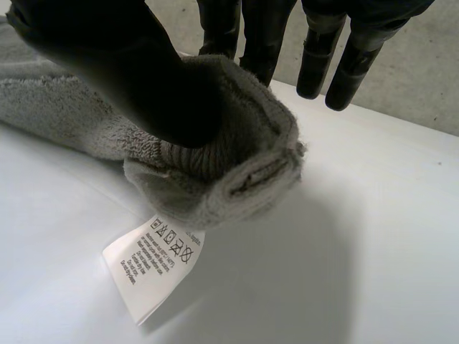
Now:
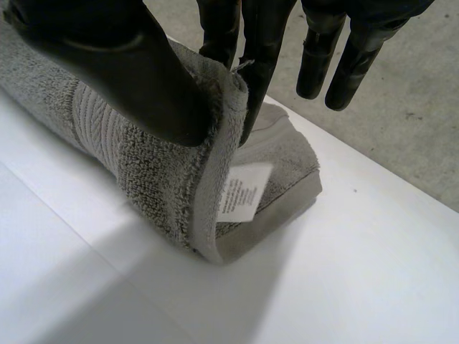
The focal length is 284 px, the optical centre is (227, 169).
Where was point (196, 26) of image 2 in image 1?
hidden
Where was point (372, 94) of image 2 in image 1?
[422, 61]
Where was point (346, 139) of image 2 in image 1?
[402, 114]
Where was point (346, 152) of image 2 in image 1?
[406, 127]
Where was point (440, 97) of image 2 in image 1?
out of view
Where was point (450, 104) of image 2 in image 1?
out of view
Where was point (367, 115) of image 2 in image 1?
[421, 84]
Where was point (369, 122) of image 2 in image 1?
[425, 90]
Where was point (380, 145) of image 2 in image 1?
[444, 113]
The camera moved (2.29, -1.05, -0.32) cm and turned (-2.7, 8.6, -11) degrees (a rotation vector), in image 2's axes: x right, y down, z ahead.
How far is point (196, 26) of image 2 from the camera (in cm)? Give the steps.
In image 1: hidden, so can't triangulate
Depth: about 66.5 cm
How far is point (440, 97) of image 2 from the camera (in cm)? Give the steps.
In image 1: out of view, so can't triangulate
Depth: about 49.4 cm
